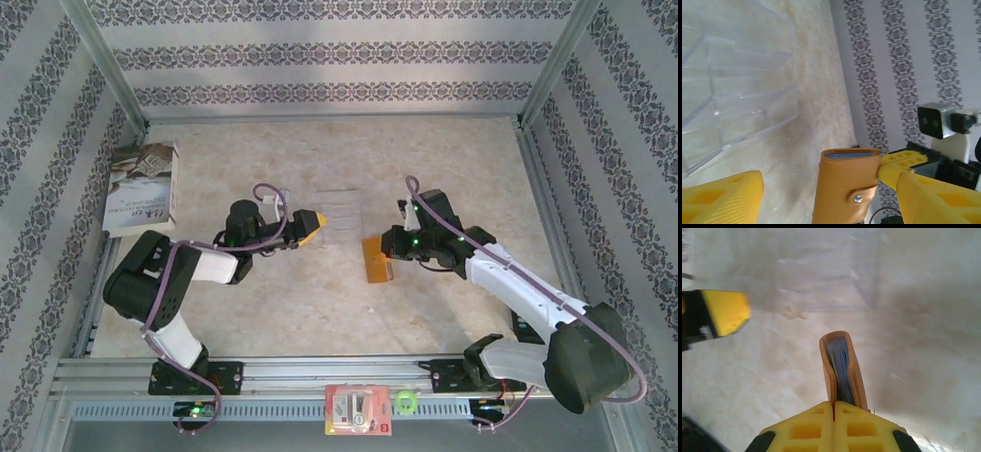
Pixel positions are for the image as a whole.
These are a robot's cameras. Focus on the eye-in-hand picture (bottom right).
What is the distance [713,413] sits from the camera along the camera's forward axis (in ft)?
1.283

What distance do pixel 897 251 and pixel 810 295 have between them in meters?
0.119

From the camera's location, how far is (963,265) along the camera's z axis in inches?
6.21

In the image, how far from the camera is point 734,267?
1.179 ft

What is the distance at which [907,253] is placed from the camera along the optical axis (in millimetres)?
183

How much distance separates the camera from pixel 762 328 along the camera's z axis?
1.007 feet

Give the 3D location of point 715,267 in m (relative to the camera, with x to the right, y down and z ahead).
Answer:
(-0.254, -0.163, 0.400)

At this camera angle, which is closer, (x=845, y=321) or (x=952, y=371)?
(x=952, y=371)

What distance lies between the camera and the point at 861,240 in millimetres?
211

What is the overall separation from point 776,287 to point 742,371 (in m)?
0.168

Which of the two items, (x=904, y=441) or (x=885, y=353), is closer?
(x=904, y=441)

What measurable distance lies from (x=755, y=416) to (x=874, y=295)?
276 millimetres

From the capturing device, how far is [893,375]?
0.618ft

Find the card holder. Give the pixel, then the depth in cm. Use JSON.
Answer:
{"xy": [838, 363], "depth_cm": 10.3}

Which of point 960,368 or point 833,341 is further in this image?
point 960,368

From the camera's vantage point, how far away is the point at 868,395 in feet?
0.666

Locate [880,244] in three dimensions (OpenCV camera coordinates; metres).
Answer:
(0.053, -0.106, 0.198)

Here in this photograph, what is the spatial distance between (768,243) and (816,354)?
0.208 meters
